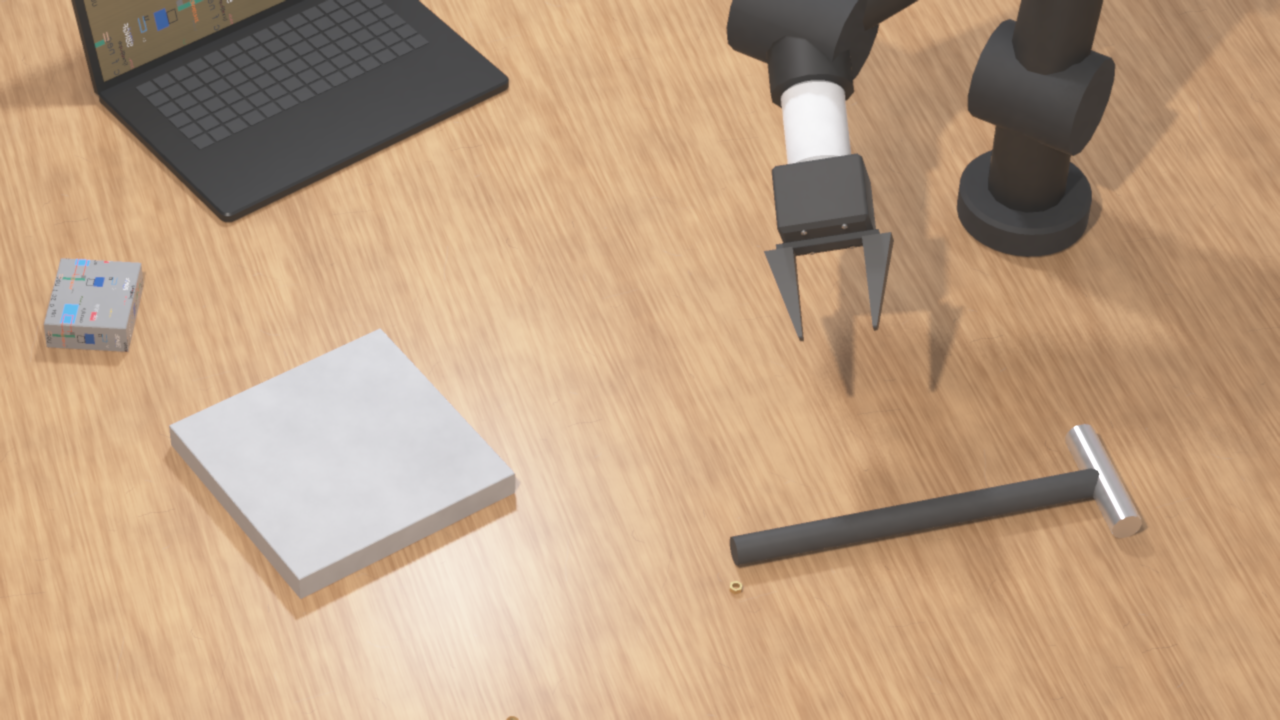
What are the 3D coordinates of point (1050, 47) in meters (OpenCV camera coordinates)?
(0.359, -0.274, 2.883)

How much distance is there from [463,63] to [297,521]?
0.621m

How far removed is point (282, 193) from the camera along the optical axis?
3.032 m

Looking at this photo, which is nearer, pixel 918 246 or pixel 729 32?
pixel 729 32

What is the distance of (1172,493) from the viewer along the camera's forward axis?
2.808 metres

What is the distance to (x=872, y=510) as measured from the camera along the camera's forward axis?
9.025 feet

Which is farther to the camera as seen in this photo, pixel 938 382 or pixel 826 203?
pixel 938 382

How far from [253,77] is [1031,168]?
0.748m

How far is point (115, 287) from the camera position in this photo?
114.37 inches

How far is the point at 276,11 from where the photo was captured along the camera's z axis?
3.210 metres

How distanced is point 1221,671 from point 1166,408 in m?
0.298

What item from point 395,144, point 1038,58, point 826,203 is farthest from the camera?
point 395,144

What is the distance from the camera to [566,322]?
2.934 m

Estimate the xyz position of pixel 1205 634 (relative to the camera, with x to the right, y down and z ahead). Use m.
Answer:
(0.463, 0.225, 2.697)

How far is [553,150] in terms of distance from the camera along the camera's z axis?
10.163 feet

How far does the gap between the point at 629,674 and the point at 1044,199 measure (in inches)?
25.56

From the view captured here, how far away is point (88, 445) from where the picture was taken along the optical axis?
2.809m
